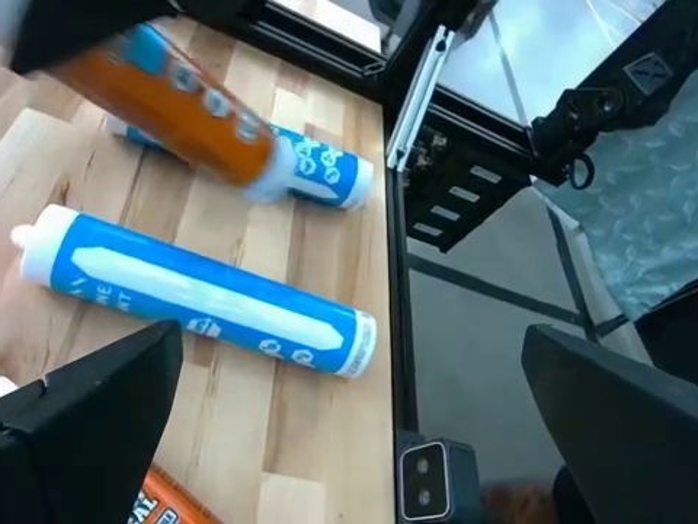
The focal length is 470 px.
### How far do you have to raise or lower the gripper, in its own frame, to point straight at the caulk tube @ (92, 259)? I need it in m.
It's 0.032 meters down in the gripper's frame.

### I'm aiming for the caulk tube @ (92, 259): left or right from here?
That's left.

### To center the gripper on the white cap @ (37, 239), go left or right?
Looks like left.

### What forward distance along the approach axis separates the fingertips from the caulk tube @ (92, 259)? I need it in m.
The caulk tube @ (92, 259) is 0.153 meters ahead.

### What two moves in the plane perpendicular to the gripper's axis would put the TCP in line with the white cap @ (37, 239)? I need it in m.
Shift 0.171 meters left and 0.021 meters down.

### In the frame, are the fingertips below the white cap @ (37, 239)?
Yes.

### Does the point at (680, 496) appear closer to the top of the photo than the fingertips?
No.

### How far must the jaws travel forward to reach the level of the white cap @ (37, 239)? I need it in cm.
About 15.7 centimeters.

